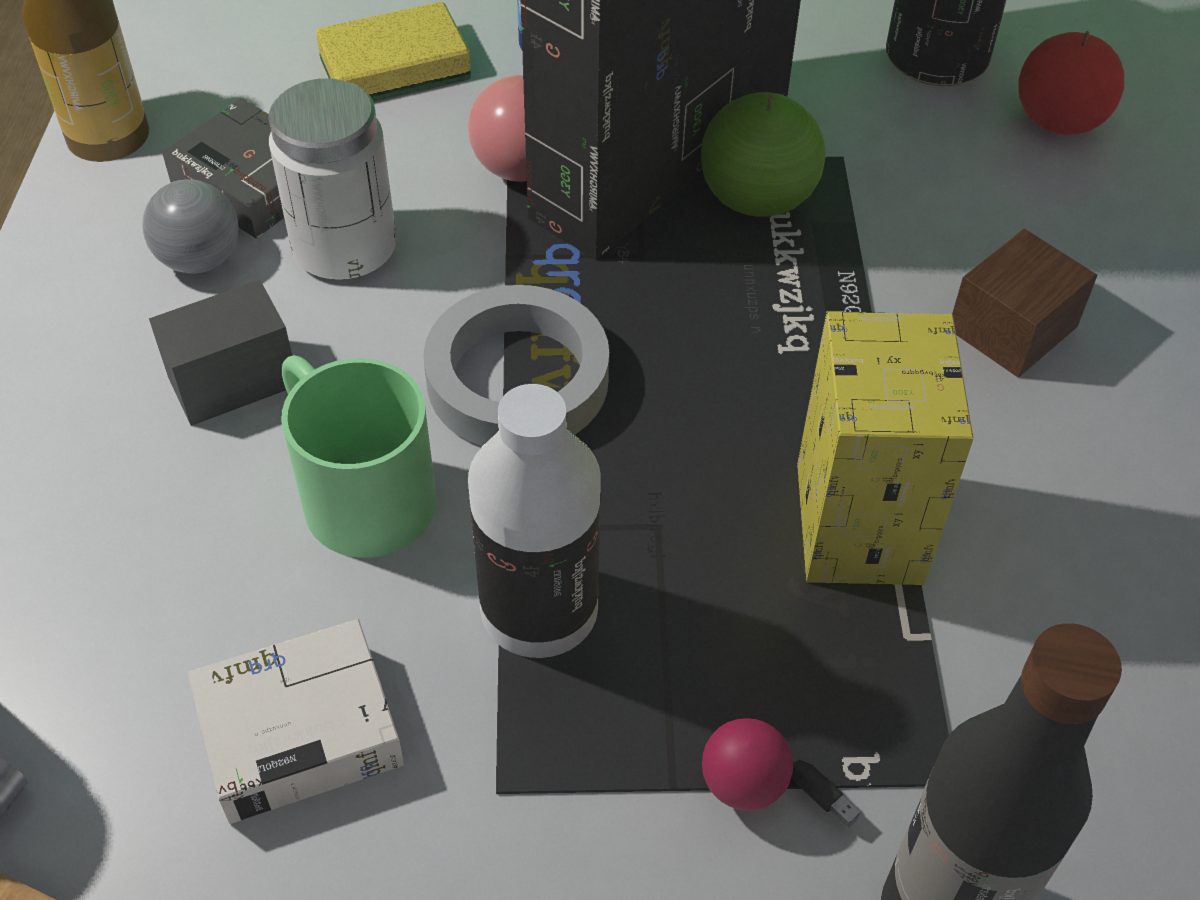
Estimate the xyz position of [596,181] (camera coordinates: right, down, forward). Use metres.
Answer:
(-0.002, -0.159, 0.896)

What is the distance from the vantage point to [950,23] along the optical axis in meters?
1.014

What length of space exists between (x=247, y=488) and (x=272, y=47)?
0.389 metres

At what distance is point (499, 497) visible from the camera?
682 mm

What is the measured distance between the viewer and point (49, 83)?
959 mm

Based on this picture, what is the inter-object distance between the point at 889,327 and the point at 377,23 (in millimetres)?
490

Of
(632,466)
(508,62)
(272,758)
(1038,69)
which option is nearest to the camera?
(272,758)

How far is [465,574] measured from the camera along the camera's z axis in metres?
0.808

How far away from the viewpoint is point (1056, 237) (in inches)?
38.16

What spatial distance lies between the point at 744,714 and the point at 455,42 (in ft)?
1.741

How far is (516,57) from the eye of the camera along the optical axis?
107.3cm

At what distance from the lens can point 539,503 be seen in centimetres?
67.9

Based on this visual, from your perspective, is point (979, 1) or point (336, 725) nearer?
point (336, 725)

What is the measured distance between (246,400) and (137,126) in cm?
24.6

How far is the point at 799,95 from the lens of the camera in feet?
3.451

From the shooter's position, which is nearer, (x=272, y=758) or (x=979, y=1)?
(x=272, y=758)

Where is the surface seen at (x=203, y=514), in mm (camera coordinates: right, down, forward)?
(-217, 35, 830)

